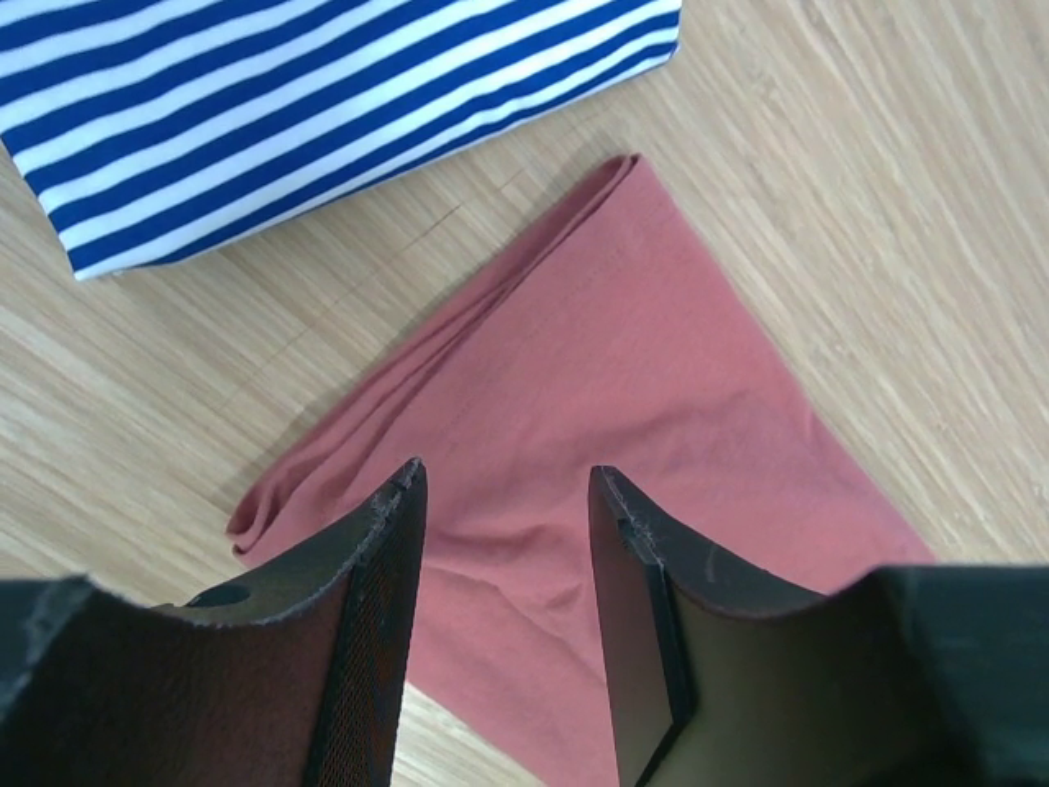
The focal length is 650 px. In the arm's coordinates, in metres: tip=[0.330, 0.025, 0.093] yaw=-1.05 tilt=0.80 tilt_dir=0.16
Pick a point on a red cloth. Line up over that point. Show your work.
Red cloth: at (599, 345)
Where the gripper would land: (434, 418)
Offset right in the image ≈ 0.062 m
Offset up in the image ≈ 0.024 m
Image right, in the arm's axes = (cos(yaw), sin(yaw)) = (cos(-1.05), sin(-1.05)) = (0.498, -0.867)
Image up, in the arm's axes = (-sin(yaw), cos(yaw)) = (0.867, 0.498)
Move = offset right × image right + offset up × image up = 0.062 × (0.498, -0.867) + 0.024 × (0.867, 0.498) = (0.052, -0.042) m
Goal = tip + move = (0.330, 0.025) + (0.052, -0.042) = (0.382, -0.017) m
Length of the move = √(0.052² + (-0.042)²) = 0.067 m
Lined up already (within 0.02 m)? 0.067 ≥ 0.02, so no
